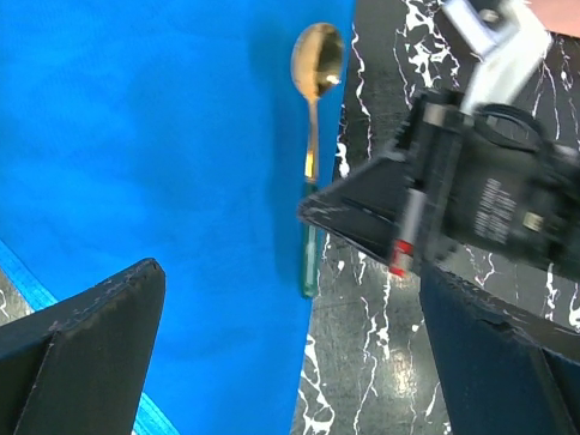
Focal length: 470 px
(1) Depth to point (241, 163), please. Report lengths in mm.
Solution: 346 millimeters
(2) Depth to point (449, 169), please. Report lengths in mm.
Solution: 224 millimeters
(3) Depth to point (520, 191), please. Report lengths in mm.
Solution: 213 millimeters
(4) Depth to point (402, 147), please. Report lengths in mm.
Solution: 254 millimeters
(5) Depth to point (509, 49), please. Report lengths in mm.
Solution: 215 millimeters
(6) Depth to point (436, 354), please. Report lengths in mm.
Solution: 133 millimeters
